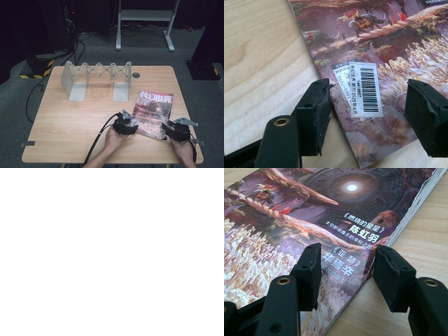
More than 7.3 cm between the camera and the spot at (263,43)? Answer: Yes.
What distance separates the barcode sticker near (364,90) from the camera? Answer in a sentence. Answer: Its depth is about 9.7 cm.
As seen in the photo, which lies farther from the camera: the spot at (312,143) or the spot at (344,39)? Tell me briefly. Answer: Probably the spot at (344,39).
